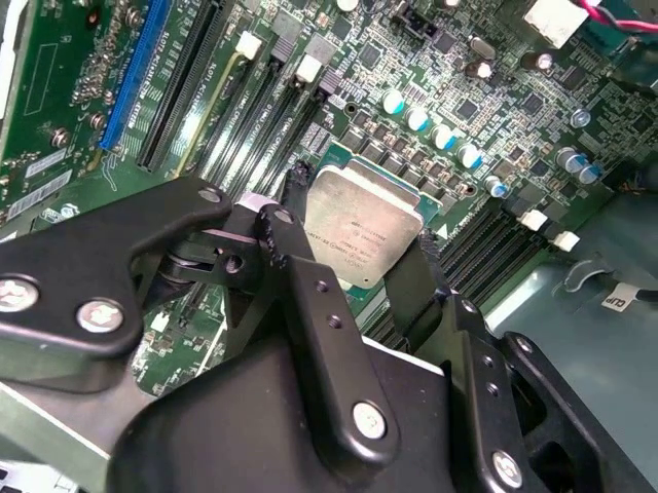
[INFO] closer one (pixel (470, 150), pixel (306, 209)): Pixel (306, 209)
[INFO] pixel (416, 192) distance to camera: 0.143m
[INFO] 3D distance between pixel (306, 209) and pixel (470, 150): 0.077m
